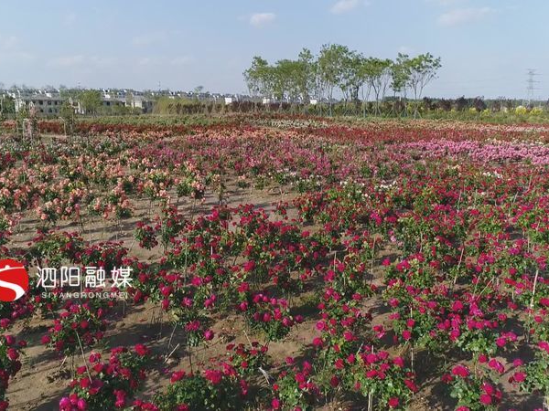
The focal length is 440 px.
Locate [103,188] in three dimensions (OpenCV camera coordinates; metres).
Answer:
(-4.26, -0.42, 11.03)

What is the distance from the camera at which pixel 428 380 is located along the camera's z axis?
13.7 ft

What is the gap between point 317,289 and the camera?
5.98 metres

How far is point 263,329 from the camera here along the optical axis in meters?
4.18

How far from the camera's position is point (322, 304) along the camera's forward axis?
14.2 feet

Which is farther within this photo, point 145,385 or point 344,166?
point 344,166

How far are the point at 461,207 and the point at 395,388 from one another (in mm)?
6277

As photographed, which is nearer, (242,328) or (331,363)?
(331,363)

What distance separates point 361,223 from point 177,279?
3.56 meters

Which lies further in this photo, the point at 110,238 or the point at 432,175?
the point at 432,175

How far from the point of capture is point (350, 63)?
46822 millimetres

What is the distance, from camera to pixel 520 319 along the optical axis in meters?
5.14

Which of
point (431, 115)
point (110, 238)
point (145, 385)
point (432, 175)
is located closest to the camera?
point (145, 385)

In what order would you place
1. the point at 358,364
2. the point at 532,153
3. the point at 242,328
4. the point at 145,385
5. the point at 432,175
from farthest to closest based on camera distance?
1. the point at 532,153
2. the point at 432,175
3. the point at 242,328
4. the point at 145,385
5. the point at 358,364

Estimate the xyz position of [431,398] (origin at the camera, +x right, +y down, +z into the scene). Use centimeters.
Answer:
(142, 175, 395)

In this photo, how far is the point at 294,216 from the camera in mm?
9051

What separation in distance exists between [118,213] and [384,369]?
5.82 m

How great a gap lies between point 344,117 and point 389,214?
117ft

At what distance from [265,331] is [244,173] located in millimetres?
8113

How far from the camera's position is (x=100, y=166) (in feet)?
38.8

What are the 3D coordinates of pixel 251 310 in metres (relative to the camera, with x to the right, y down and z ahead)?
(-0.24, 1.10, 4.58)

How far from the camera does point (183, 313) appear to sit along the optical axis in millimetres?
4404

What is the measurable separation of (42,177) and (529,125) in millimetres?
31502
